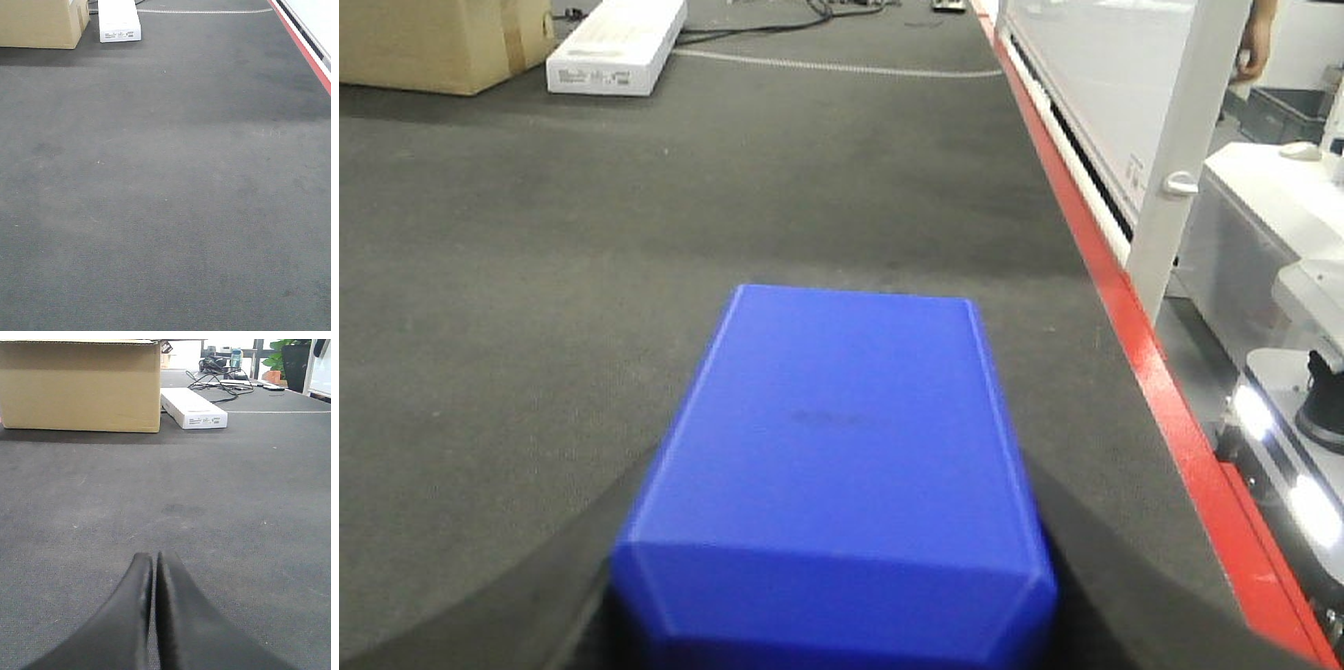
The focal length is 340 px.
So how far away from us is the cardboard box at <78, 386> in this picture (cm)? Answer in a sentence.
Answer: The depth of the cardboard box at <78, 386> is 92.0 cm.
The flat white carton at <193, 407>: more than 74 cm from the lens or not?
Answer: Yes.
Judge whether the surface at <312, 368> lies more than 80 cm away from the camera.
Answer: Yes.
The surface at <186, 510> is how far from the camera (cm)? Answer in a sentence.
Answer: In camera coordinates, the surface at <186, 510> has a depth of 54.6 cm.
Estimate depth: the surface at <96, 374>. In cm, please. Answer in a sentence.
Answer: The image puts the surface at <96, 374> at a depth of 90.4 cm.
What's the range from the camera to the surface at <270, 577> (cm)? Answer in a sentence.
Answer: The camera is separated from the surface at <270, 577> by 39.9 cm.
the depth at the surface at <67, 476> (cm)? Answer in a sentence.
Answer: The surface at <67, 476> is at a depth of 67.1 cm.
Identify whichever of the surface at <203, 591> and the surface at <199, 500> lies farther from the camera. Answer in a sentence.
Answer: Ranking the surface at <203, 591> and the surface at <199, 500> by depth, the farther comes out as the surface at <199, 500>.
